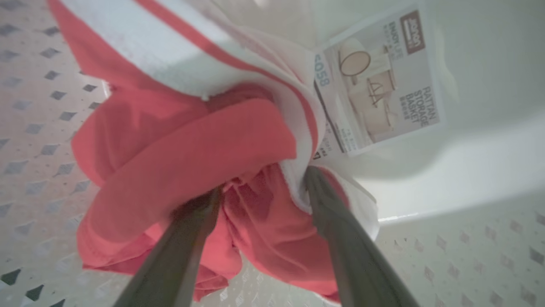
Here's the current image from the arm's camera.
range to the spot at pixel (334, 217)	7.5 cm
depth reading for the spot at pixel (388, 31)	9.1 cm
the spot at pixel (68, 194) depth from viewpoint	12.7 cm
